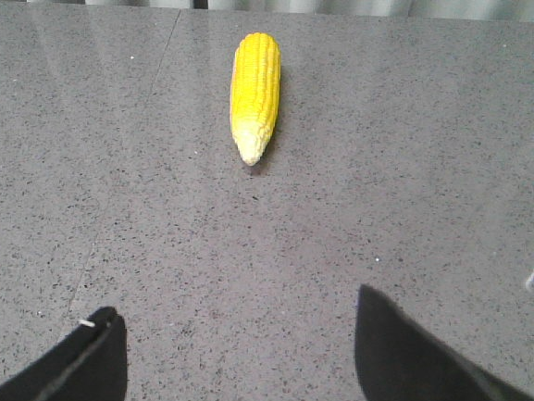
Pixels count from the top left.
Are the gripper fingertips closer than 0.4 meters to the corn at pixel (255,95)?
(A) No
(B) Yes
B
